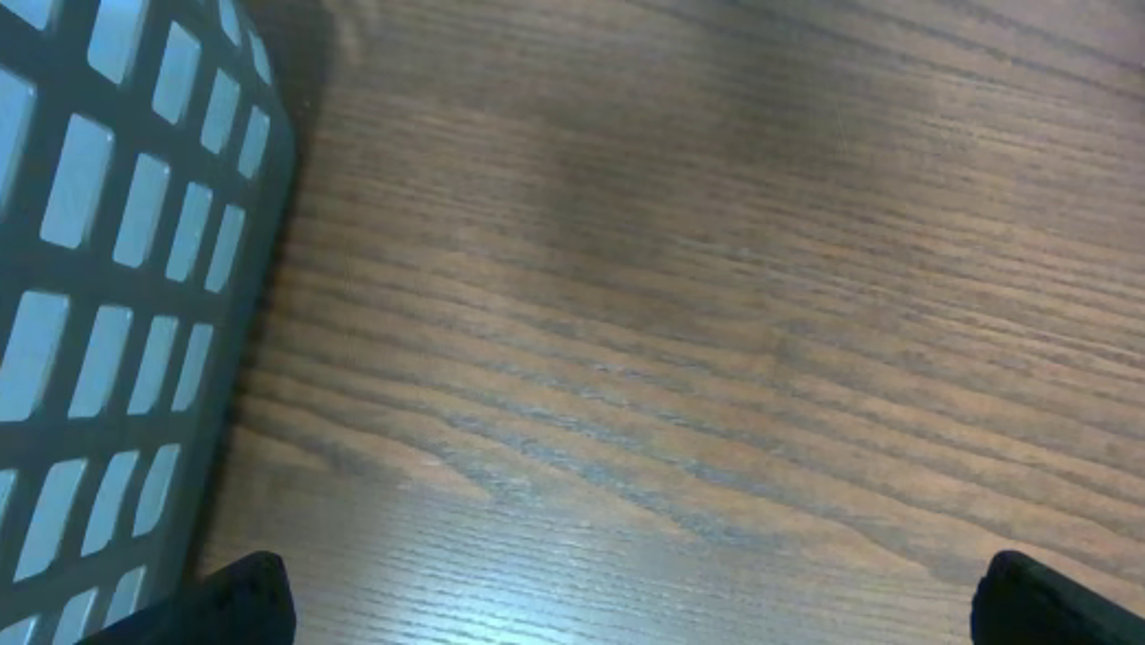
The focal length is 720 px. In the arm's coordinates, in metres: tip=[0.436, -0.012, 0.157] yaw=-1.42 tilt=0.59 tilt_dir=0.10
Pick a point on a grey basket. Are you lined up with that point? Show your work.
Grey basket: pixel (110, 137)
Spot straight below the gripper: (612, 493)
Gap right in the image ≈ -0.108 m
Gap up in the image ≈ 0.082 m
Image right, in the arm's axes = (cos(yaw), sin(yaw)) = (cos(-1.42), sin(-1.42)) = (0.150, -0.989)
Image up, in the arm's axes = (-sin(yaw), cos(yaw)) = (0.989, 0.150)
Move = gap right * image right + gap up * image up = -0.108 * (0.150, -0.989) + 0.082 * (0.989, 0.150) = (0.065, 0.119) m
Target = tip + move = (0.436, -0.012) + (0.065, 0.119) = (0.501, 0.107) m
Length of the move = sqrt(0.065^2 + 0.119^2) = 0.136 m
Lined up (within 0.02 m)? 0.136 >= 0.02, so no
